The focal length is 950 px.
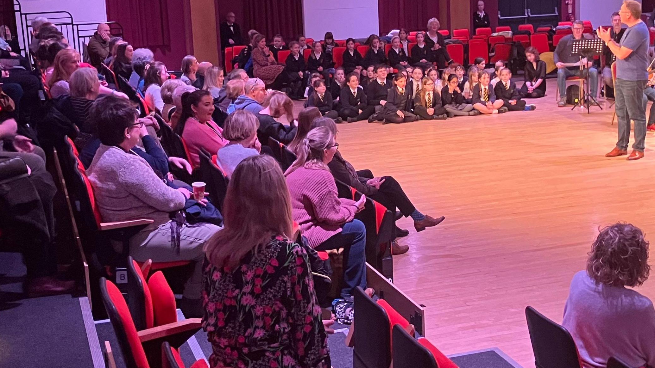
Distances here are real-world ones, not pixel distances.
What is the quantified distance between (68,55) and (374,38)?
31.5ft

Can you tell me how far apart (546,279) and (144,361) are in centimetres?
348

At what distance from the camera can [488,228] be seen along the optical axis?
23.2ft

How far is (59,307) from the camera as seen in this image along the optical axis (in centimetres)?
437

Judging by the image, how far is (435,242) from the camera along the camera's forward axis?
685cm

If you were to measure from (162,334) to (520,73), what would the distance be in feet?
47.5

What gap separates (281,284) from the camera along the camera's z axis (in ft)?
9.34

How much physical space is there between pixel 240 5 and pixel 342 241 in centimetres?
1347

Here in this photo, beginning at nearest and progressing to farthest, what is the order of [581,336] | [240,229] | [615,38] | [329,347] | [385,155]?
[240,229] → [581,336] → [329,347] → [385,155] → [615,38]

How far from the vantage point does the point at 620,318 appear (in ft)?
11.1

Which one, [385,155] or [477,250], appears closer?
[477,250]

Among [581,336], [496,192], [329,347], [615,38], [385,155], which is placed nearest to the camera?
[581,336]

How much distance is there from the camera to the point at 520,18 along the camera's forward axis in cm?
1955

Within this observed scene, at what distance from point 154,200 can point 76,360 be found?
107cm

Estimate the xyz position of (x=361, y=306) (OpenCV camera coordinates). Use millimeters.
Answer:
(132, 484, 3722)

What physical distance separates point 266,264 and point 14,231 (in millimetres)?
2209

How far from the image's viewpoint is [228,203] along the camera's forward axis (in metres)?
2.92

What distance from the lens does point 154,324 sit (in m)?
3.42

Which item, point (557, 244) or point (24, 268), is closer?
point (24, 268)

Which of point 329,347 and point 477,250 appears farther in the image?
point 477,250

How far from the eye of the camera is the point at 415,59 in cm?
1625

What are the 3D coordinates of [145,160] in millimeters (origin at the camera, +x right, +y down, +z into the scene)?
(-912, -114, 4873)

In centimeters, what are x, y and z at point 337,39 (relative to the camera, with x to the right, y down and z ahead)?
(21, -275, 1840)
